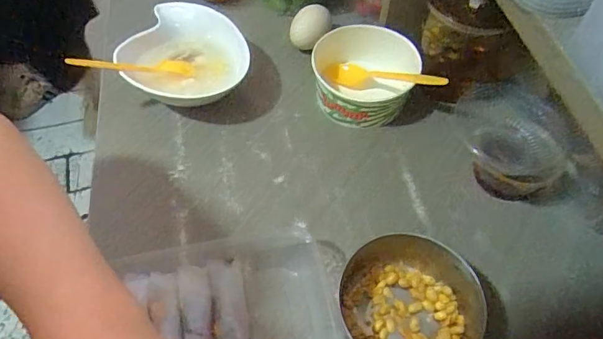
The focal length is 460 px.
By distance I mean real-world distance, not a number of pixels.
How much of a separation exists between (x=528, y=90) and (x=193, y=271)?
327 millimetres

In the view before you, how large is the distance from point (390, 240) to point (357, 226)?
55 mm

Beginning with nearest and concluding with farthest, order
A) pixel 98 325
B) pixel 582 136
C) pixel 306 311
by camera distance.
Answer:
pixel 98 325 < pixel 306 311 < pixel 582 136

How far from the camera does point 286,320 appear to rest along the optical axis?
1.140 ft

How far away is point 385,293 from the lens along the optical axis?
0.357m

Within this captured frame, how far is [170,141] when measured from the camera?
44.2 centimetres

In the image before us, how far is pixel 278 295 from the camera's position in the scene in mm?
358

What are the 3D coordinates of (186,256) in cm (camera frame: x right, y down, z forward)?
(-8.7, 6.5, 34.6)

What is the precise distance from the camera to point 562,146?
0.391 m

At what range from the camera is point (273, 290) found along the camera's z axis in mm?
361

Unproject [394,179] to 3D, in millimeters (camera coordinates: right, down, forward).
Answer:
(85, 9, 421)

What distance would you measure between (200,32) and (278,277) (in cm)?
27.0

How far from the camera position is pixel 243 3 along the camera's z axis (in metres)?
0.556

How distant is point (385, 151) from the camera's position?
44.2 cm

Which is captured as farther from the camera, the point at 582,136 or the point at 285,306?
the point at 582,136

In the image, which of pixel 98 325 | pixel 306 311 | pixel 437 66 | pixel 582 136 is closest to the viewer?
pixel 98 325

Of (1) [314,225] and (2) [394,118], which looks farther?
(2) [394,118]

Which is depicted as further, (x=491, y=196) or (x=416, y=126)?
(x=416, y=126)

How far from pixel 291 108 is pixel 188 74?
109 millimetres

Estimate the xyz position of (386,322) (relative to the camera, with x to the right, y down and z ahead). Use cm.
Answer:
(6.4, 11.6, 34.6)

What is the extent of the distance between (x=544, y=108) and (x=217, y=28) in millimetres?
318

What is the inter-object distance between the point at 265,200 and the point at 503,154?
211 mm

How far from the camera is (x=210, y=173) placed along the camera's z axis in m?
0.423
